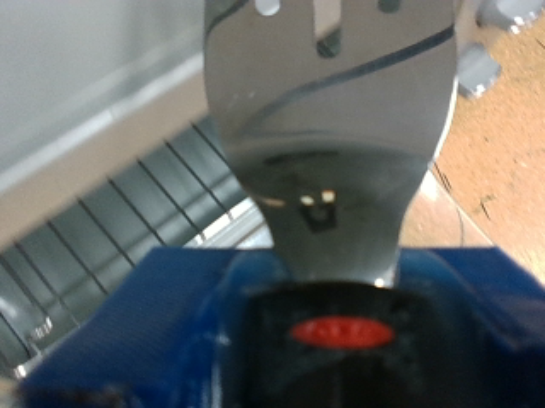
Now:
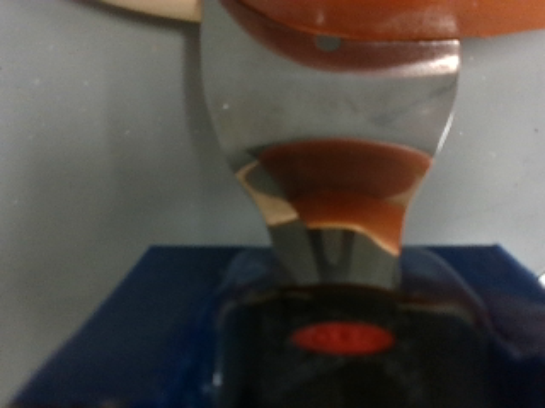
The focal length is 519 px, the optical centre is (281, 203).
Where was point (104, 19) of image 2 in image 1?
out of view
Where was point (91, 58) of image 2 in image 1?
out of view
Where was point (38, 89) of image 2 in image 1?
out of view
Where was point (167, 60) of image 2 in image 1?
out of view
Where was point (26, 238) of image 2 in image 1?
out of view
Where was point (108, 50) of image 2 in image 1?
out of view
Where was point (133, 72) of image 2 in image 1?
out of view
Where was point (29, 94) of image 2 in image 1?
out of view
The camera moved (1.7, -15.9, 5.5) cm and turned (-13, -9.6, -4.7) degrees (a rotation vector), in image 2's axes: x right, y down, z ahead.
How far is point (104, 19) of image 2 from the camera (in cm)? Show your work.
Match in image 1: out of view, so can't triangulate
Depth by eye ≈ 11.1 cm
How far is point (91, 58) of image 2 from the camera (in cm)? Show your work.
Match in image 1: out of view, so can't triangulate
Depth by eye ≈ 11.0 cm
